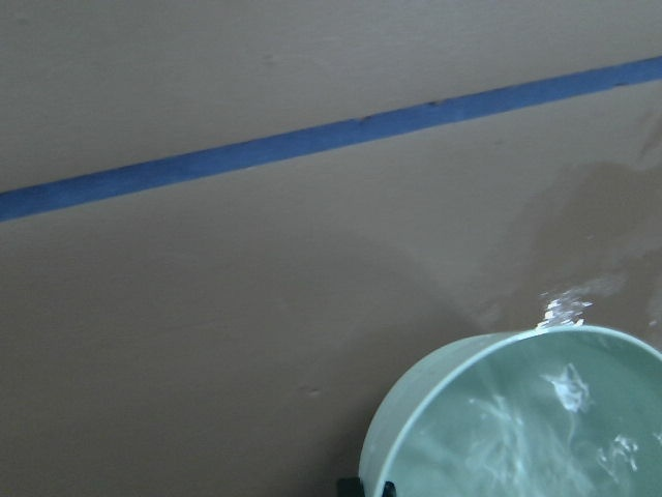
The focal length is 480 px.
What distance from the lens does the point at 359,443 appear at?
0.193 metres

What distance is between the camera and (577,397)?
185mm

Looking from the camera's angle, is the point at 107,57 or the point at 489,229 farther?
the point at 489,229

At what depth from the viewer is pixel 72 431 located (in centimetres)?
17.4

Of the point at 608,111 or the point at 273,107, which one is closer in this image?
the point at 273,107

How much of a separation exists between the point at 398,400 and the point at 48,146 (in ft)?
0.503

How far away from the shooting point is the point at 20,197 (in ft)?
0.548

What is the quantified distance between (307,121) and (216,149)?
0.118 ft

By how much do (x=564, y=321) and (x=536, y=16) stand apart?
5.09 inches

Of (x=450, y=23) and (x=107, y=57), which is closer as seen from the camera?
(x=107, y=57)

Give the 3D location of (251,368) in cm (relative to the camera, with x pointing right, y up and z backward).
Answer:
(-3.0, -4.5, -18.4)

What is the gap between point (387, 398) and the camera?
0.186m

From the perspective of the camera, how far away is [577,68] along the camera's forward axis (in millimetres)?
204

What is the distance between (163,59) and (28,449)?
0.487ft

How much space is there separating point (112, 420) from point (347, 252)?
0.351ft

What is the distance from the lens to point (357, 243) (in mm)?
190

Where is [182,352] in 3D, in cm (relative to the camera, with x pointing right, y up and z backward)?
(-5.6, -3.8, -17.9)

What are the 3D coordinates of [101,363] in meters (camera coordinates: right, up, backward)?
(-0.083, -0.041, -0.174)

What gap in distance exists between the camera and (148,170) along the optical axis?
175mm

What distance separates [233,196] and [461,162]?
9.3cm

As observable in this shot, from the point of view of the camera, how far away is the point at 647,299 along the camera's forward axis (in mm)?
215
